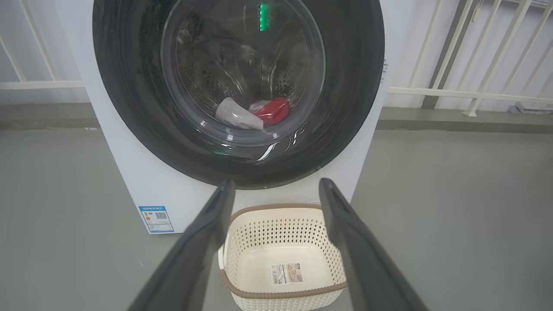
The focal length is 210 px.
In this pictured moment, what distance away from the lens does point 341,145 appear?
432 millimetres

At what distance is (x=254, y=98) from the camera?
0.527m

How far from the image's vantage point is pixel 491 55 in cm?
112.2

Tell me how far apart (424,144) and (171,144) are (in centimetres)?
124.7

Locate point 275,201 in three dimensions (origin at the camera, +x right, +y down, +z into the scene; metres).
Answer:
(-0.001, 0.135, 0.568)

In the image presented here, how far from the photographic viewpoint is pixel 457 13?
1079mm

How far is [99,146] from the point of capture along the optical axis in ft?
3.148

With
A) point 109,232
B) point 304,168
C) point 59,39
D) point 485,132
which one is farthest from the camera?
point 485,132

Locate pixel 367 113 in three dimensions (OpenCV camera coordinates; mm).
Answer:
(175, -72, 400)

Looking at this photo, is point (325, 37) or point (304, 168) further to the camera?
point (304, 168)

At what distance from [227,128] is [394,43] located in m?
0.388

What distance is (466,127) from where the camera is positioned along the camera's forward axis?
1226 mm

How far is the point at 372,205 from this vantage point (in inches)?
29.39

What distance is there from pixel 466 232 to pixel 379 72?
0.659 meters

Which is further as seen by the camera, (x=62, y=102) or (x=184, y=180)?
(x=62, y=102)

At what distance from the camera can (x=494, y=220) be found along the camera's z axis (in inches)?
27.59

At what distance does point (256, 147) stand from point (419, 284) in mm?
532
